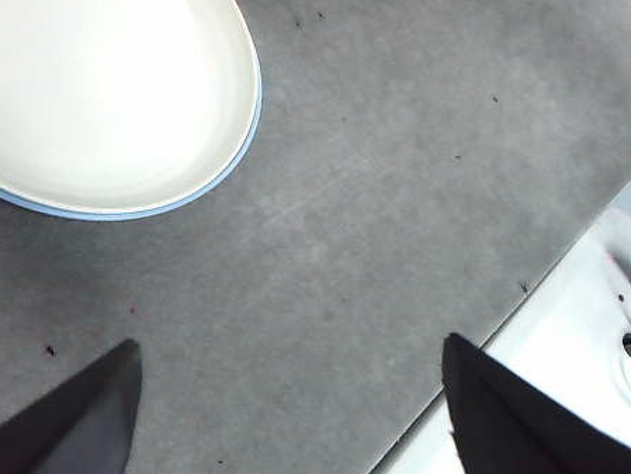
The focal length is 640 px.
What's the distance to the spot at pixel <506, 210> from the camera position?

0.488 m

Distance of the spot at pixel <263, 155> relative to the spot at pixel <297, 161>?

0.024 m

does the spot at pixel <263, 155> sit further than 0.3 m away from the lens

Yes

Using depth, how far is the spot at pixel <189, 68> from the spot at pixel <506, 210>?

0.258 m

Please report the distance between the lens and the spot at pixel <297, 161>.

0.412 m

Which has the larger distance to the camera, the spot at pixel <120, 350> or the spot at pixel <395, 287>?

The spot at pixel <395, 287>

farther from camera: the spot at pixel <189, 68> than the spot at pixel <90, 386>?

Yes

How far off is the spot at pixel <90, 386> from the spot at pixel <395, 287>?

0.326 m

